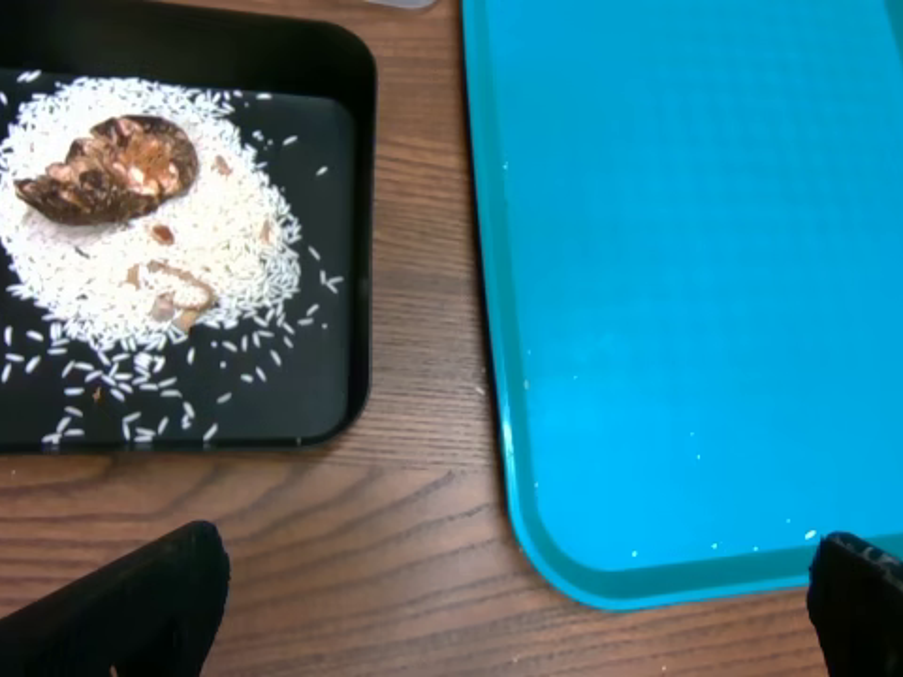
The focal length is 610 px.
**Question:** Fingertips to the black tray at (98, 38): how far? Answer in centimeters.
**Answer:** Something like 29.3 cm.

